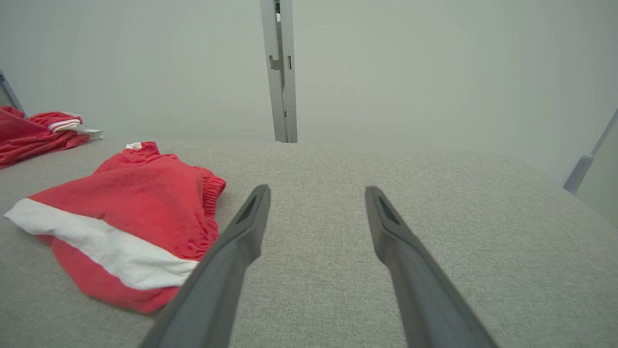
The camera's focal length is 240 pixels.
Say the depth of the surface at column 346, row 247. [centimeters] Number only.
24.2
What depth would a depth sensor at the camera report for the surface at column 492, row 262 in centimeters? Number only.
22.6
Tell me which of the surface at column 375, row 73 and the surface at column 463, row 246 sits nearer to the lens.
surface at column 463, row 246
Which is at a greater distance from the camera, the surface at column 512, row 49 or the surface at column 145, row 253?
surface at column 512, row 49
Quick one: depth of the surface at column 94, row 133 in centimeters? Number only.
54.0
